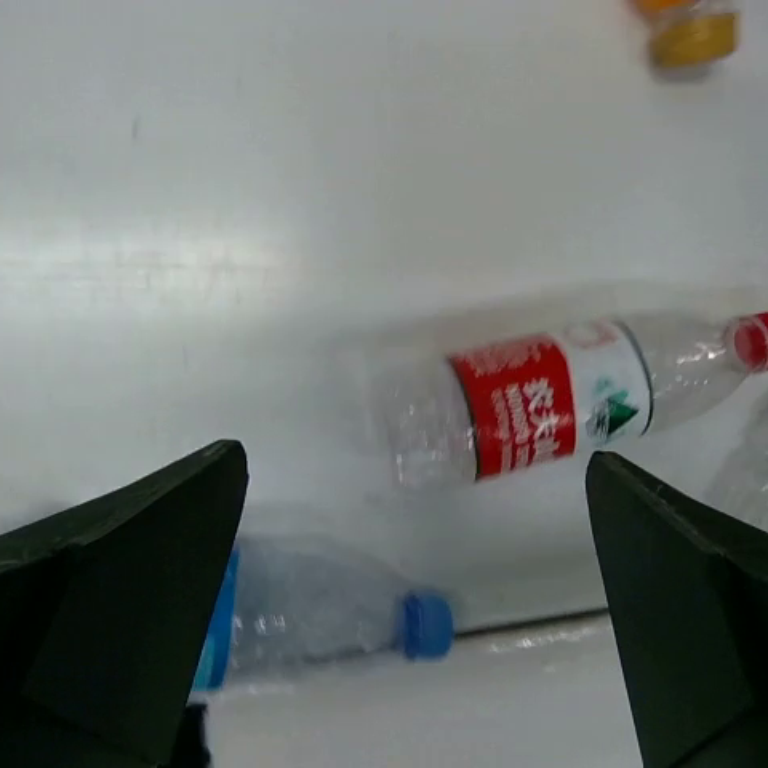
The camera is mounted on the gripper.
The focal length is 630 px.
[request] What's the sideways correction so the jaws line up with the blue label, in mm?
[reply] left: 90
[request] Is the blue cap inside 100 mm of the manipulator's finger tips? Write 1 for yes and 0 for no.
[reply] 0
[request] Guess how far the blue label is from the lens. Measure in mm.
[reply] 264
